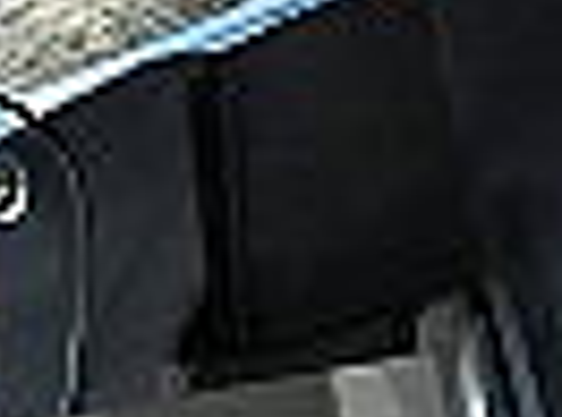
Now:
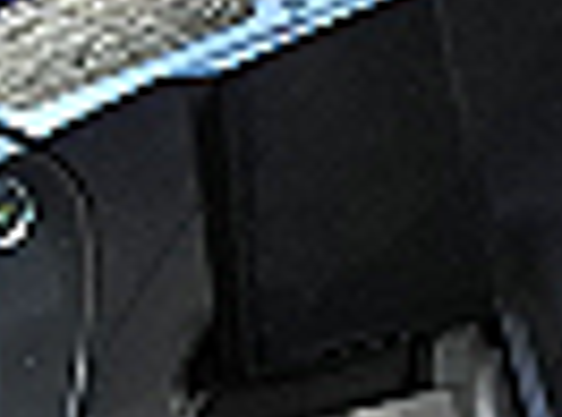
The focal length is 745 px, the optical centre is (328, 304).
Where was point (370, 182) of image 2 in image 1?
[362, 159]
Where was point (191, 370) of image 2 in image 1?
[183, 344]
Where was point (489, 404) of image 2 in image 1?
[473, 370]
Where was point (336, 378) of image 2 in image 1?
[324, 347]
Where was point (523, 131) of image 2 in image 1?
[512, 105]
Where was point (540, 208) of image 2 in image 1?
[528, 181]
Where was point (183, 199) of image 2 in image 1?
[177, 177]
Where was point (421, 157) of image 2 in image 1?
[412, 133]
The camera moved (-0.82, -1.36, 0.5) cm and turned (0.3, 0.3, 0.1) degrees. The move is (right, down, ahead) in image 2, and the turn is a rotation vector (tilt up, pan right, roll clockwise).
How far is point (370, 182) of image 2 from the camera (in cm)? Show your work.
In image 1: (362, 159)
Lens distortion: small
With the camera's turn undone = (362, 159) rotated by (-0.3, -0.3, -0.1) degrees = (358, 163)
Disparity in y = 163 − 182 = -19 px
Pixels from centre = 163 − 304 = -141 px
Depth = (focal length × move down − pixels from centre × move ahead) / disparity = (745 × (-1.36) − (-141) × 0.5) / (-19) = (-1013.2 − (-70.5)) / (-19) = -942.7 / (-19) = 49.6 cm
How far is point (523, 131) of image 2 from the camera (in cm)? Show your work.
In image 1: (512, 105)
Lens distortion: small
With the camera's turn undone = (512, 105) rotated by (-0.3, -0.3, -0.1) degrees = (507, 109)
Disparity in y = 109 − 131 = -22 px
Pixels from centre = 109 − 304 = -195 px
Depth = (focal length × move down − pixels from centre × move ahead) / disparity = (745 × (-1.36) − (-195) × 0.5) / (-22) = (-1013.2 − (-97.5)) / (-22) = -915.7 / (-22) = 41.6 cm
